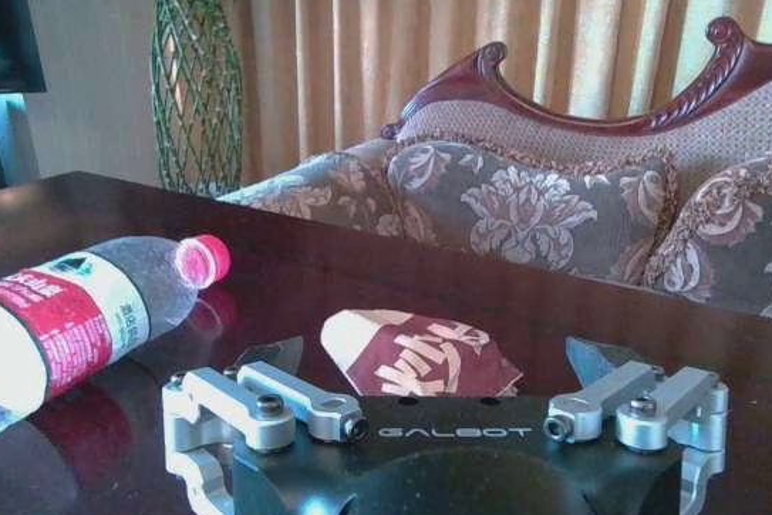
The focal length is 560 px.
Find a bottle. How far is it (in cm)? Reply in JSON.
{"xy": [67, 315], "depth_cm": 25.1}
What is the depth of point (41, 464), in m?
0.231
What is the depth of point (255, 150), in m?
2.679
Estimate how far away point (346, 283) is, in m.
0.383
